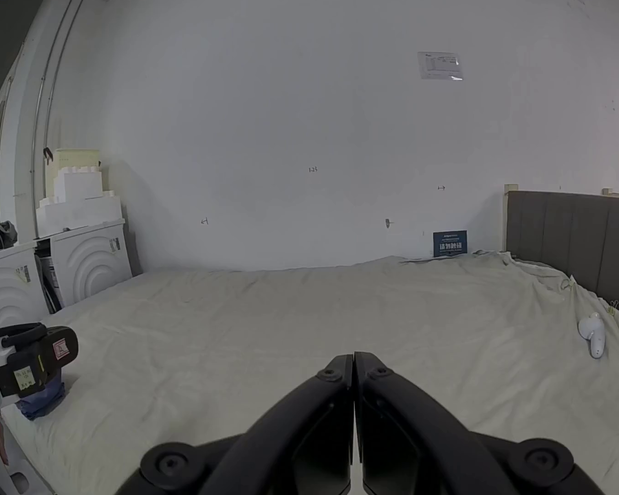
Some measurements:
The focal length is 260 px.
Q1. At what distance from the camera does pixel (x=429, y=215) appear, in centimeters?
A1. 113.6 cm

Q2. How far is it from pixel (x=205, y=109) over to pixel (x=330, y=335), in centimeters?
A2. 134.5 cm

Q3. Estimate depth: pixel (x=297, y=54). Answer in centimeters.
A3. 110.2 cm

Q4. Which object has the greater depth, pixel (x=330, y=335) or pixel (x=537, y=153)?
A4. pixel (x=537, y=153)

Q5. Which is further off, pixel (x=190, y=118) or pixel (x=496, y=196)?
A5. pixel (x=190, y=118)

